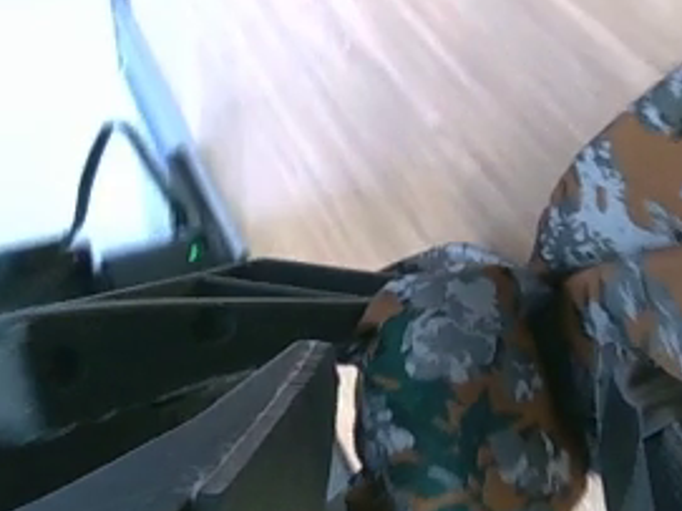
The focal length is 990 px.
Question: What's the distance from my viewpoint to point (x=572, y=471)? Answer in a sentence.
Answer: The z-distance from the camera to point (x=572, y=471) is 199mm.

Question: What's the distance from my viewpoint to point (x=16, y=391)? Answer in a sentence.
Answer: The z-distance from the camera to point (x=16, y=391) is 174mm.

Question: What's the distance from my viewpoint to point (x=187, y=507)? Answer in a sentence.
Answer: The z-distance from the camera to point (x=187, y=507) is 85mm.

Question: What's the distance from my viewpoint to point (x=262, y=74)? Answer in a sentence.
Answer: The z-distance from the camera to point (x=262, y=74) is 439mm.

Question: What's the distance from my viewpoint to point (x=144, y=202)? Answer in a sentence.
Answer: The z-distance from the camera to point (x=144, y=202) is 760mm.

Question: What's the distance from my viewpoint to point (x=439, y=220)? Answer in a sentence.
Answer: The z-distance from the camera to point (x=439, y=220) is 290mm.

